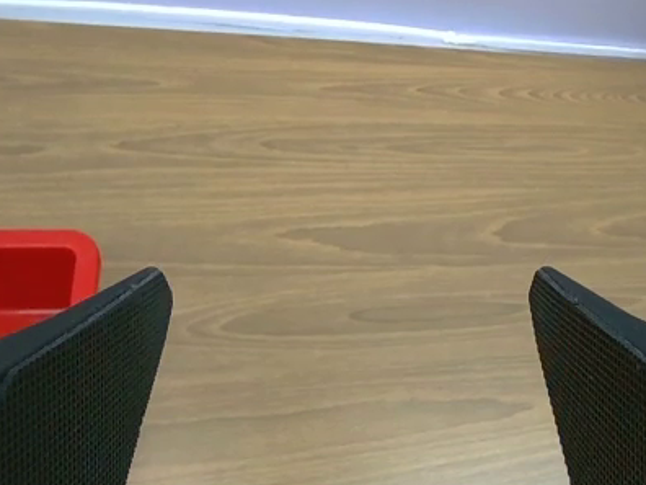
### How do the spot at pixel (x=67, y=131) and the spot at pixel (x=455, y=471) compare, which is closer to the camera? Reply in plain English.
Of the spot at pixel (x=67, y=131) and the spot at pixel (x=455, y=471), the lower depth value goes to the spot at pixel (x=455, y=471).

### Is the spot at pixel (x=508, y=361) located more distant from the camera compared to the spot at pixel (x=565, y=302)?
Yes

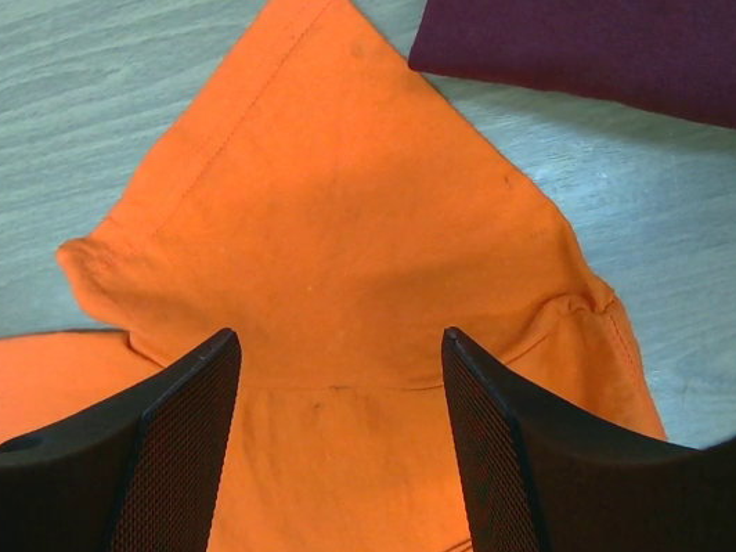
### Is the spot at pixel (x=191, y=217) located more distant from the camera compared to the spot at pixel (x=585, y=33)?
Yes

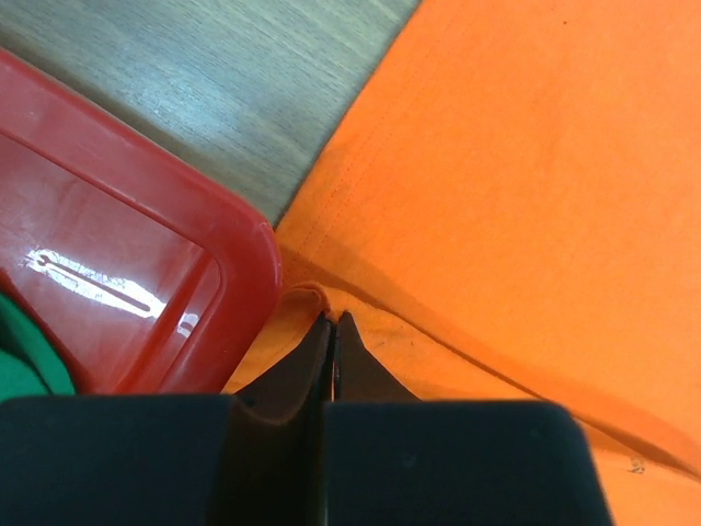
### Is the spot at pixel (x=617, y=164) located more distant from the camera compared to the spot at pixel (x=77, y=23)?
Yes

